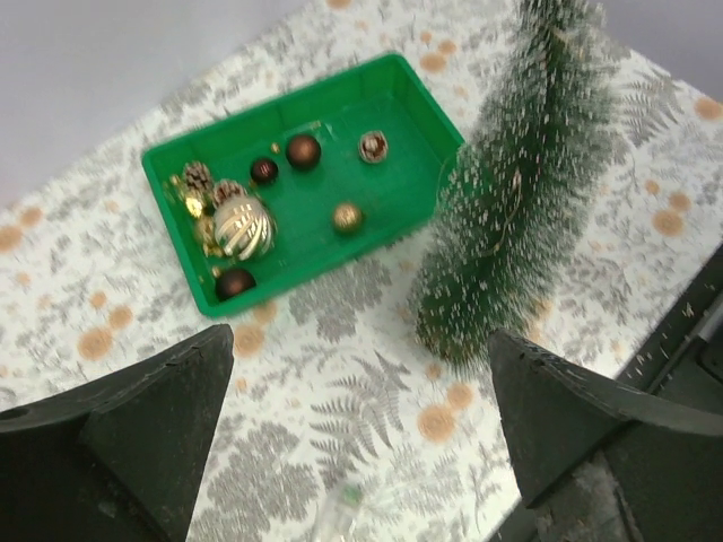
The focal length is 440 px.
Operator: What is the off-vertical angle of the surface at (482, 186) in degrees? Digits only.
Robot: 28
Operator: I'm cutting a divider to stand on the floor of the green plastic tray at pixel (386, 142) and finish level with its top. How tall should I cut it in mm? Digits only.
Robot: 59
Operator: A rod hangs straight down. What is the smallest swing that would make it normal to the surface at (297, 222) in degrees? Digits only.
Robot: 0
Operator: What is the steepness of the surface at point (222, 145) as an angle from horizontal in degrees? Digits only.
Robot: 83
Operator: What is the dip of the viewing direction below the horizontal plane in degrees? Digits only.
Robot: 69
